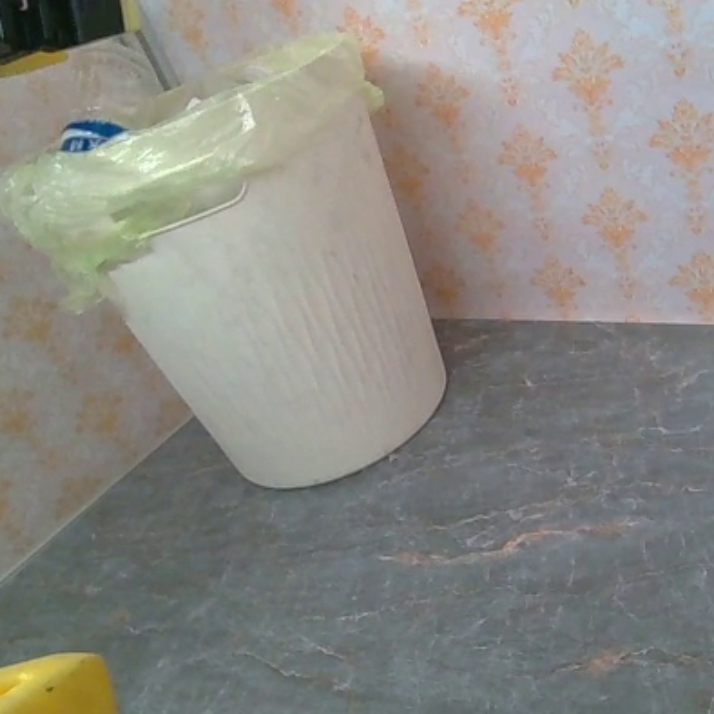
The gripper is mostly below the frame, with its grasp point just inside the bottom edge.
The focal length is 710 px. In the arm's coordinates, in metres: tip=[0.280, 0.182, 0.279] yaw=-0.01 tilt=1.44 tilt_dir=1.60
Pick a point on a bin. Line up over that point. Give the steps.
Bin: at (272, 299)
Going straight down, the gripper lands: below the picture
Error right in the picture ~ -0.167 m
Error up in the picture ~ 0.401 m
Picture right, in the arm's axes = (cos(yaw), sin(yaw)) = (cos(-0.01), sin(-0.01)) = (1.000, -0.010)
Picture up, in the arm's axes = (-sin(yaw), cos(yaw)) = (0.010, 1.000)
Move = error right * picture right + error up * picture up = -0.167 * (1.000, -0.010) + 0.401 * (0.010, 1.000) = (-0.163, 0.403) m
New position = tip + move = (0.280, 0.182) + (-0.163, 0.403) = (0.117, 0.585) m
Length of the move = sqrt((-0.163)**2 + 0.403**2) = 0.435 m
Lined up already (within 0.02 m)? 0.435 >= 0.02, so no
